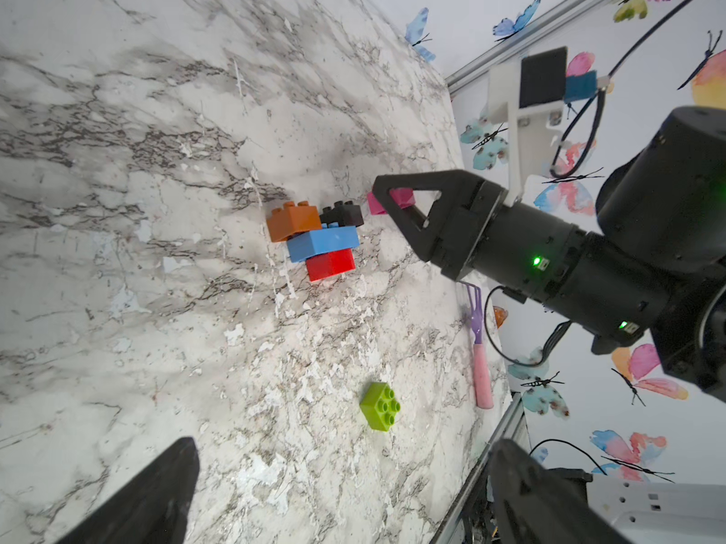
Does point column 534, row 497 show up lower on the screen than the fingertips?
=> yes
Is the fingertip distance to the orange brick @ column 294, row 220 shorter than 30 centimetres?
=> yes
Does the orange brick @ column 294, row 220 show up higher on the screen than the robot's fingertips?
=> yes
